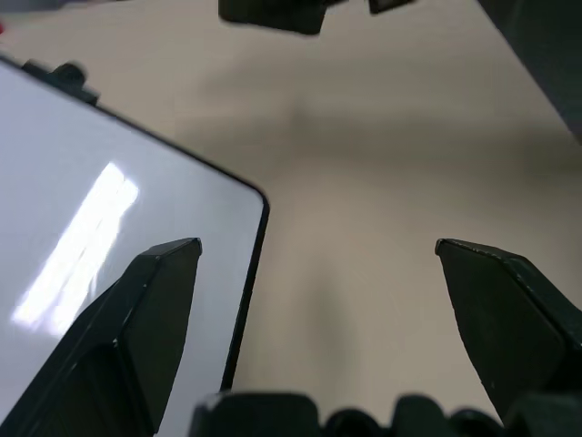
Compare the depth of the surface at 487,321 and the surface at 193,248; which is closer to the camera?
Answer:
The closer one is the surface at 487,321.
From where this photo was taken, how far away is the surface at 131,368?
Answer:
Close to 6.2 cm.
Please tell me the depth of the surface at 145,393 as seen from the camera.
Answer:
That's 6.6 cm.
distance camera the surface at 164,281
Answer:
Estimated at 7.5 cm.
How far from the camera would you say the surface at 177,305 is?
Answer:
Depth: 8.4 cm.
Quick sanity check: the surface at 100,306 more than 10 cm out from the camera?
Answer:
no
